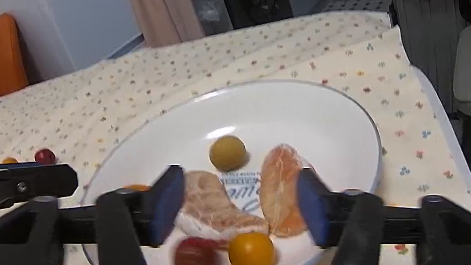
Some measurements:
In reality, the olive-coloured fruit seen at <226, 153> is 2.8cm wide.
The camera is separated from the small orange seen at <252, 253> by 18.5cm.
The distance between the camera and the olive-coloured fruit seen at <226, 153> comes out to 27.8cm.
